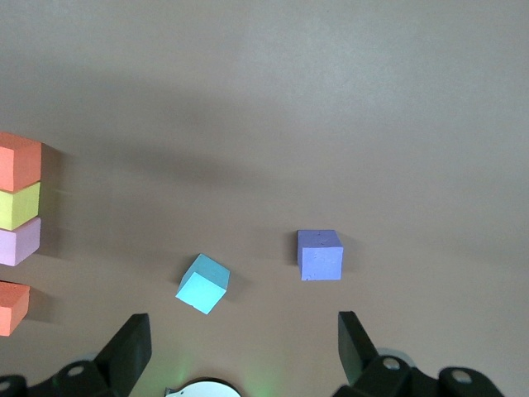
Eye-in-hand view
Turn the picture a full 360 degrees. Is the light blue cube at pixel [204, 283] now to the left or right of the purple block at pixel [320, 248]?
left
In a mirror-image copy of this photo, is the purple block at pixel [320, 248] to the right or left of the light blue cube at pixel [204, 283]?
left
